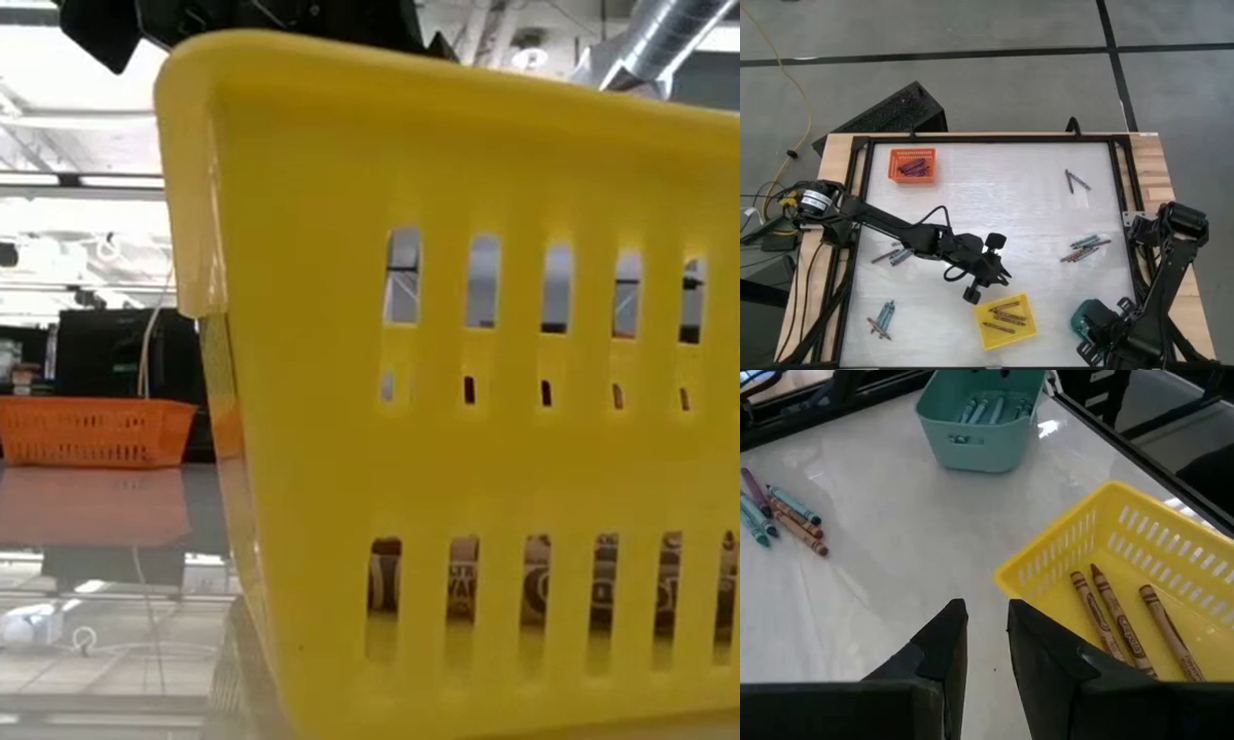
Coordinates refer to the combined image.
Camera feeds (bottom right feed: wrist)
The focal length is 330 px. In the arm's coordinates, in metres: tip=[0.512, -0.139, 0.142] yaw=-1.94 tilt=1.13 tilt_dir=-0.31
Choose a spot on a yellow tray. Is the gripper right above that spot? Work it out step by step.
Yellow tray: pixel (1076, 546)
Going straight down, the gripper lands at: (1002, 733)
Offset right in the image ≈ 0.064 m
Offset up in the image ≈ 0.107 m
Image right, in the arm's axes = (cos(yaw), sin(yaw)) = (cos(-1.94), sin(-1.94)) = (-0.361, -0.933)
Image up, in the arm's axes = (-sin(yaw), cos(yaw)) = (0.933, -0.361)
Move = offset right × image right + offset up × image up = 0.064 × (-0.361, -0.933) + 0.107 × (0.933, -0.361) = (0.077, -0.098) m
Goal = tip + move = (0.512, -0.139) + (0.077, -0.098) = (0.589, -0.237) m
Length of the move = √(0.077² + (-0.098)²) = 0.125 m
Lined up (within 0.02 m)? 0.125 ≥ 0.02, so no
